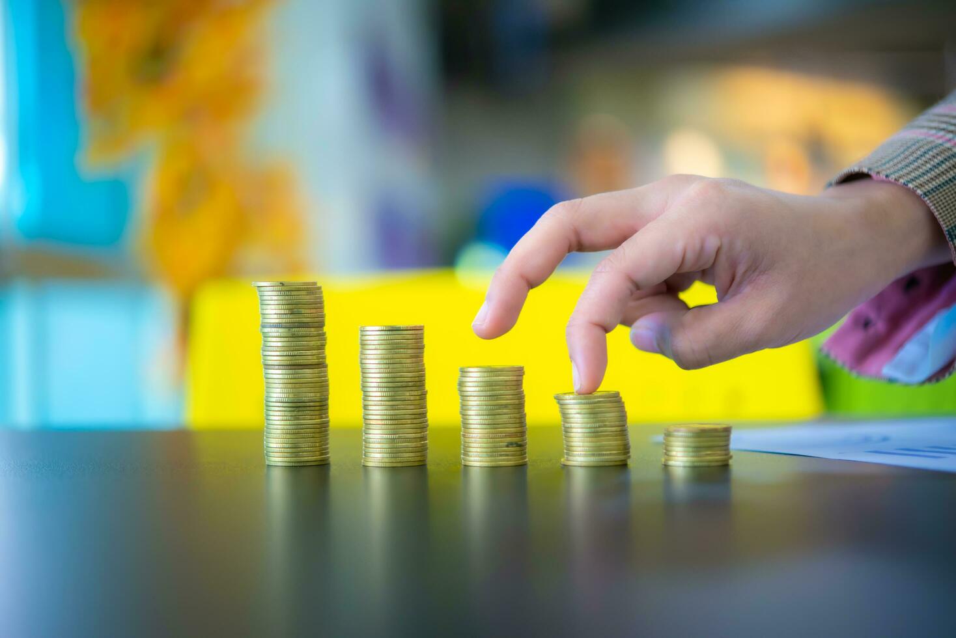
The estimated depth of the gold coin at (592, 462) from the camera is 45.9 cm.
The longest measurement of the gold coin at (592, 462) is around 2.1 cm.
